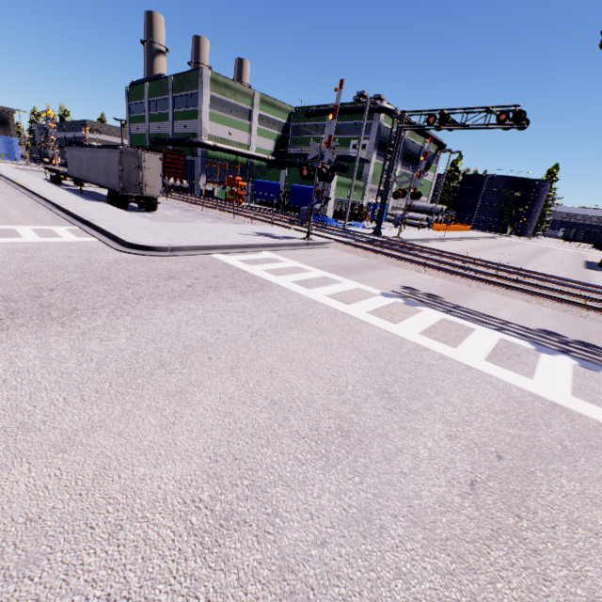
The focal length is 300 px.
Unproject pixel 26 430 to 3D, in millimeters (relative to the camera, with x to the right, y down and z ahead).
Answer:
(-2831, 1335, 3107)

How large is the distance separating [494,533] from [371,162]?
44358 millimetres

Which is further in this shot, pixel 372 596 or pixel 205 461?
pixel 205 461

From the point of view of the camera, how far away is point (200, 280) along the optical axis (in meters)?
8.38

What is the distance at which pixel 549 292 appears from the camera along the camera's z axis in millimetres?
13297

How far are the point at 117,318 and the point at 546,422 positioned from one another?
7351mm

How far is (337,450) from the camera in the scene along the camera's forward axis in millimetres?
3434

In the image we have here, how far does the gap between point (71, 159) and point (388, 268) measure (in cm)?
3076

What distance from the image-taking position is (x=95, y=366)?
423cm

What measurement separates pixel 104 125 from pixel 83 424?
8941 cm

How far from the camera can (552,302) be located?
37.6ft

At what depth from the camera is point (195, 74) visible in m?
38.2

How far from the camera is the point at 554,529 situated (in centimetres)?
290

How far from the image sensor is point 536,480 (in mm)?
3430

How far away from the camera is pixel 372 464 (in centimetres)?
332

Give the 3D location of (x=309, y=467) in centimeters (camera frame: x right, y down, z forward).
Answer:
(9, 175, 317)

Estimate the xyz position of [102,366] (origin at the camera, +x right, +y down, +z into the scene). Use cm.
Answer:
(-281, 92, 425)

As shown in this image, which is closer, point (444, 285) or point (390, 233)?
point (444, 285)

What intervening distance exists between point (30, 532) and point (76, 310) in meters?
4.36

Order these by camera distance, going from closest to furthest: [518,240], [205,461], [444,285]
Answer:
[205,461] → [444,285] → [518,240]

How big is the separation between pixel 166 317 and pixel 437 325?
6.38 m

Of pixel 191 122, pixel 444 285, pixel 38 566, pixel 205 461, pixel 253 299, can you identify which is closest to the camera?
pixel 38 566
